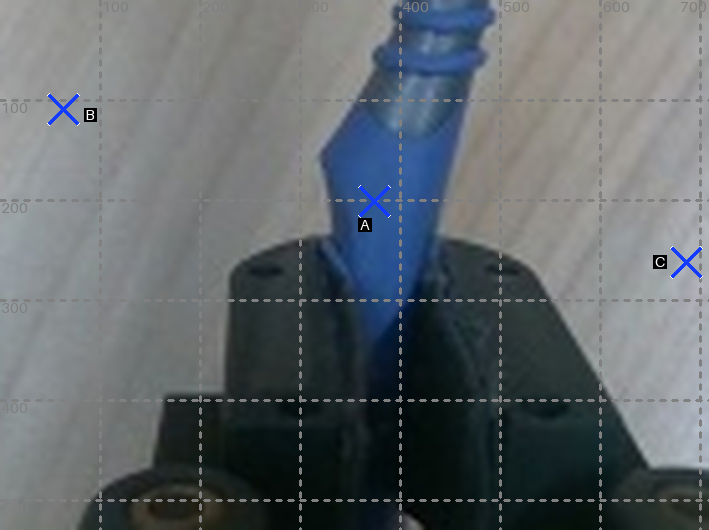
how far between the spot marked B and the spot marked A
8.0 centimetres
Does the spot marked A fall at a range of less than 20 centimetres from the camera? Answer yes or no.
Yes
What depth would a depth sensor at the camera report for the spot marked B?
16.2 centimetres
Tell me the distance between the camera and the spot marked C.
15.3 centimetres
